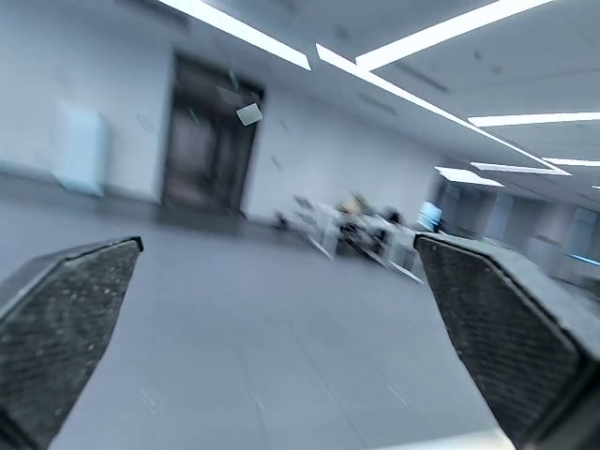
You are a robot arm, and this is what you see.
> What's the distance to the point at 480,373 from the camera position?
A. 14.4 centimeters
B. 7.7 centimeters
B. 7.7 centimeters
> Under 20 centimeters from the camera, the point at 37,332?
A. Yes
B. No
A. Yes
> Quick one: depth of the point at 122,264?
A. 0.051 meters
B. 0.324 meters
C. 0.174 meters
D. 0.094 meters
D. 0.094 meters
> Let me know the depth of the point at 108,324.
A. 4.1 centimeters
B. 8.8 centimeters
B. 8.8 centimeters
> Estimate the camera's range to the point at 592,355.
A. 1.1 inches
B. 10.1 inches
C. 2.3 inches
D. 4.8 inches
C. 2.3 inches
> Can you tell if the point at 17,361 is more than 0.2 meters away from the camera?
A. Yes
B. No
B. No
